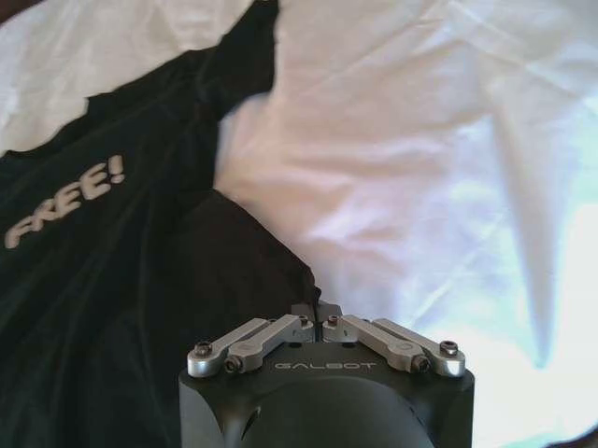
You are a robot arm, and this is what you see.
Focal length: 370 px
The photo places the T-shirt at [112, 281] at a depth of 13.7 inches.
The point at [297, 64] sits 15.7 inches from the camera.
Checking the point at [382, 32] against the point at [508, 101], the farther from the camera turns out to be the point at [382, 32].
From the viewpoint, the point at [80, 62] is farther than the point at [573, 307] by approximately 20.3 inches.
